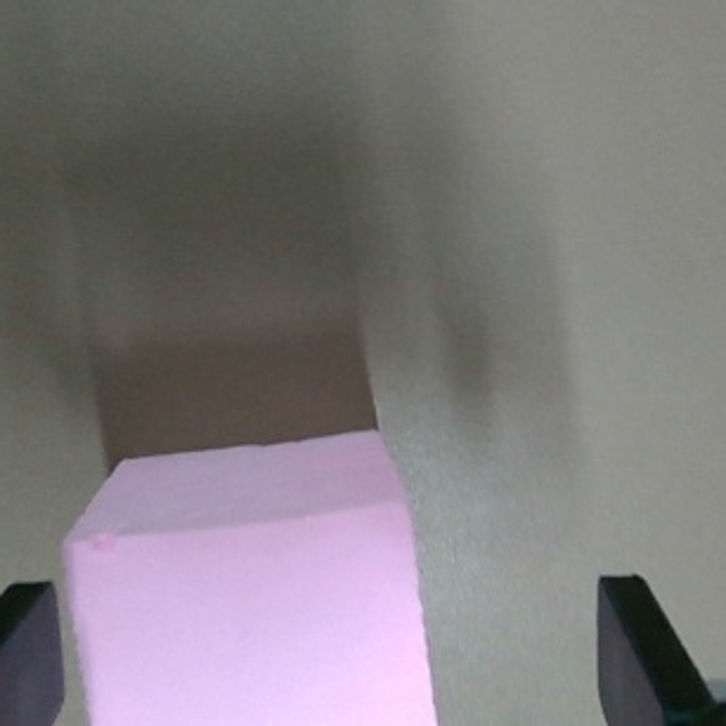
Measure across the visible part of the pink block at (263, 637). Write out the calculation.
Physical span ≈ 6.1 cm
Endpoints: (81, 661), (419, 618)
Span in pixels = sqrt((419 - 81)^2 + (661 - 618)^2) = 341 px
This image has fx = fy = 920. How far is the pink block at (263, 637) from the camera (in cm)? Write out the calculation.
Distance = focal length * physical span / span in pixels = 920 * 6.1 / 341 = 16.5 cm
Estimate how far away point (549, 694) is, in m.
0.231
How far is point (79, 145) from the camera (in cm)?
21.6
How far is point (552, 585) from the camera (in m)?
0.230
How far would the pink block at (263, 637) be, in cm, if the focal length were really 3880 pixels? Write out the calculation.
Distance = focal length * physical span / span in pixels = 3880 * 6.1 / 341 = 69.4 cm
